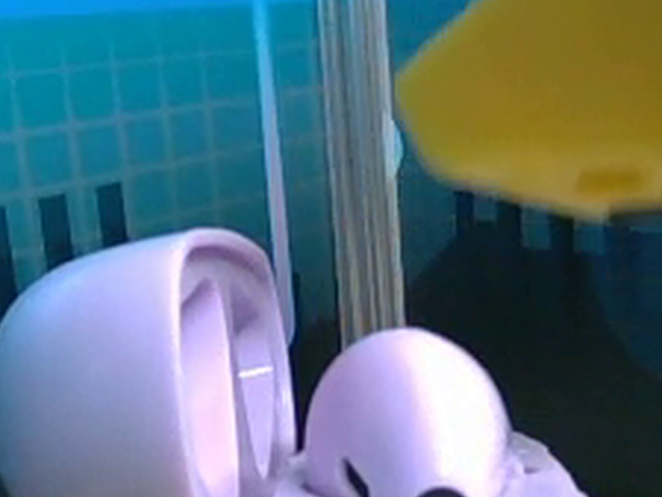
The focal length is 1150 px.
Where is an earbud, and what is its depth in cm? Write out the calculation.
Pixel: (407, 419)
Endpoints: (307, 422), (507, 422)
Size in the image = 507 − 307 = 200 px
Real size ≈ 1.3 cm
Depth = focal length × real size ÷ size in the image = 1150 × 1.3 ÷ 200 = 7.5 cm
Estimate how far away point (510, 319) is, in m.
0.864
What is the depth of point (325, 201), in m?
0.894
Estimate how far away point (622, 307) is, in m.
0.807
